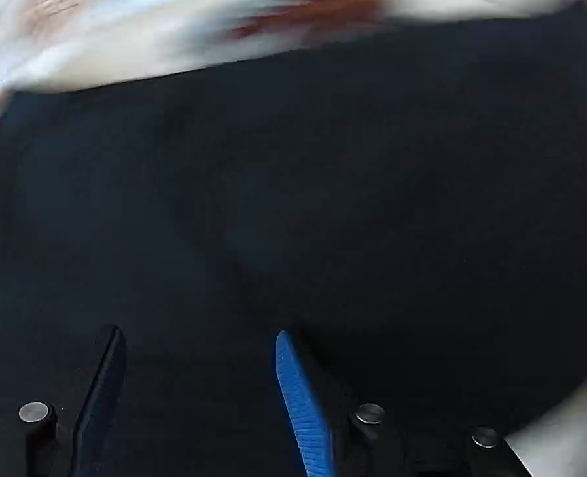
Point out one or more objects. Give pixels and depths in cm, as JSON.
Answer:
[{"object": "black pants", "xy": [271, 186], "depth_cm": 13.8}]

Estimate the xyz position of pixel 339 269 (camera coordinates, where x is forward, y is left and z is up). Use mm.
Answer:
(127, -15, -10)

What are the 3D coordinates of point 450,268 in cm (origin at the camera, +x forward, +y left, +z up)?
(11.8, -4.9, -0.9)

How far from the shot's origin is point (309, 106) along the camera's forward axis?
0.472 feet

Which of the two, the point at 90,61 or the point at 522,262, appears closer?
the point at 522,262

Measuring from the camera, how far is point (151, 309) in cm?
13.7

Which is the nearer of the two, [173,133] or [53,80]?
[173,133]

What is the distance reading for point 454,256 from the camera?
11.8cm

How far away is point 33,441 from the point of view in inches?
2.24

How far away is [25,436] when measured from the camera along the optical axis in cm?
5.6

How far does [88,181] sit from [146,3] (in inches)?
5.23

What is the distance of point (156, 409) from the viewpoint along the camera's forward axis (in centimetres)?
12.5

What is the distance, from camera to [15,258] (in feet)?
0.522

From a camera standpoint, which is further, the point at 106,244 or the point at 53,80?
the point at 53,80

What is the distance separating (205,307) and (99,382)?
0.184 ft

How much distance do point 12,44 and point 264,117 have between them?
0.274 metres

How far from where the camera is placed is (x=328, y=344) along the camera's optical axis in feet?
0.400
